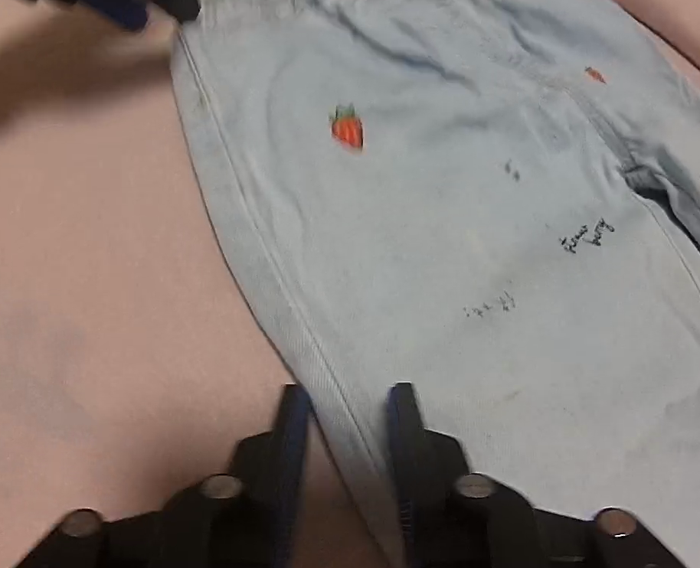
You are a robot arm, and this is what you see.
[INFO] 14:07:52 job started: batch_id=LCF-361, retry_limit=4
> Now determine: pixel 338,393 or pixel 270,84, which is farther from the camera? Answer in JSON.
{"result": "pixel 270,84"}
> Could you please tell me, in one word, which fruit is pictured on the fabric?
Strawberry
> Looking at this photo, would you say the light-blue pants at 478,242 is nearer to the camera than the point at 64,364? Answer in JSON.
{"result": false}
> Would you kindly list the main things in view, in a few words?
Pale blue pants, pink surface, black gripper
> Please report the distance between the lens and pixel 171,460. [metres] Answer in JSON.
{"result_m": 0.118}
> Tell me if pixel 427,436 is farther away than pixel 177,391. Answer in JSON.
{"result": false}
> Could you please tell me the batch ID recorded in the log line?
LCF-361
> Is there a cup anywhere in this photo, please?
No, there is no cup in view.
